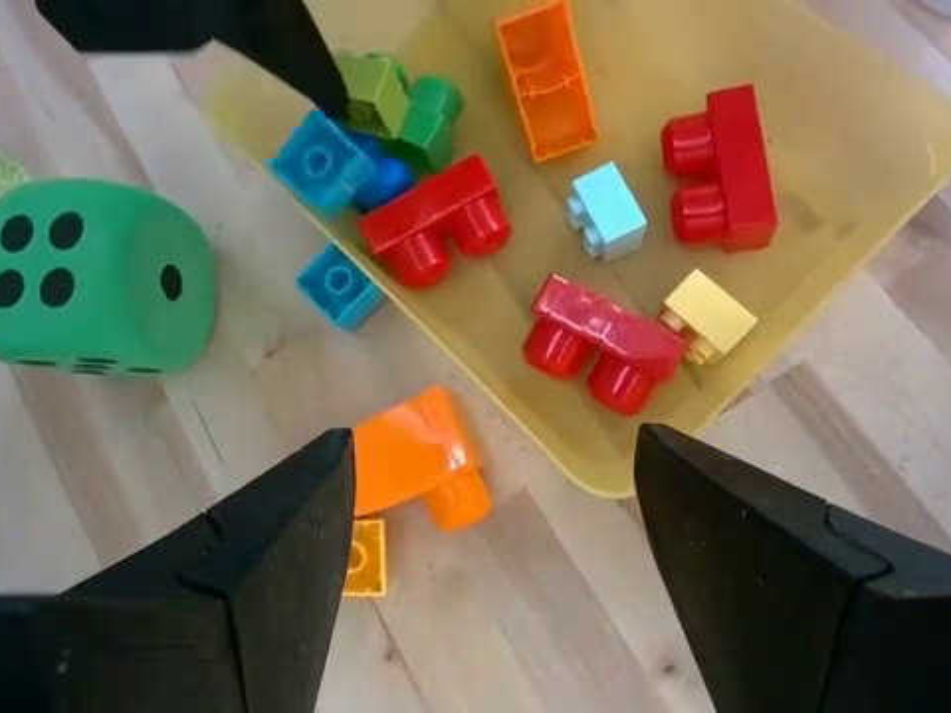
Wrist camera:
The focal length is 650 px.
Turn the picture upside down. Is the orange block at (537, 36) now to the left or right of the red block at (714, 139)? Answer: right
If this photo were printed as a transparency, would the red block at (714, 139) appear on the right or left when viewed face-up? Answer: right
